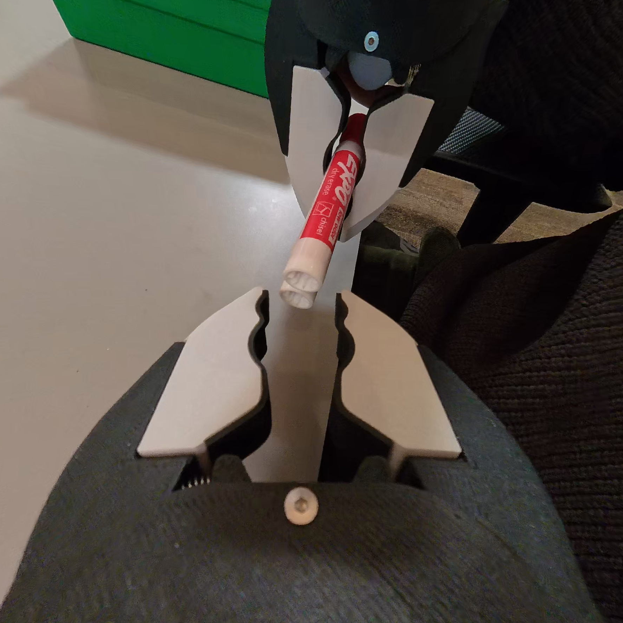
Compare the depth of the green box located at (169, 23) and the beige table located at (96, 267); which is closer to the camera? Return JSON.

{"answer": "beige table"}

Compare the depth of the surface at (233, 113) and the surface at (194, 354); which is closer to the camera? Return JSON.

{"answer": "surface at (194, 354)"}

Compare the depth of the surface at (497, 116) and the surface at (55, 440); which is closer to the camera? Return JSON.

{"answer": "surface at (55, 440)"}

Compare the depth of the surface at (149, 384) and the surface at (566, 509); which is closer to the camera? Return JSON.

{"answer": "surface at (149, 384)"}

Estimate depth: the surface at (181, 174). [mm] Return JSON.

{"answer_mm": 257}

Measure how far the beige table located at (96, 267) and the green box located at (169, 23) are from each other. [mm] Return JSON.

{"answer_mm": 275}

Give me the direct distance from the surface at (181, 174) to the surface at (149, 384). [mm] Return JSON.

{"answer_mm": 242}

